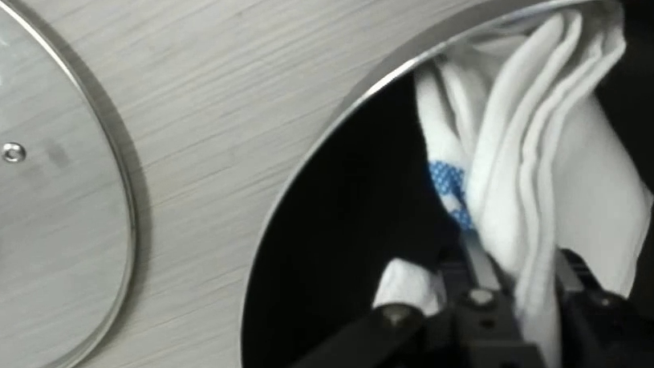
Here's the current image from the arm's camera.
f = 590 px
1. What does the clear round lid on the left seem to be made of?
Glass with a metal rim
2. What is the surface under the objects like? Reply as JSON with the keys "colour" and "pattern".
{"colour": "light grey", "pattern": "streaky grain"}
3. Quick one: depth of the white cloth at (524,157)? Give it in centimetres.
Roughly 15.2 cm from the viewpoint.
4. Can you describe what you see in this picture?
Your gripper is at a white cloth with a blue patch in a dark round pan, with a clear lid lying on the light grey surface to the left.
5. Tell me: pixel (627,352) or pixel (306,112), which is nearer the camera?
It's pixel (627,352).
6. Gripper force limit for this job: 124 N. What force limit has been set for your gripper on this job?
The gripper force limit is 124 N.
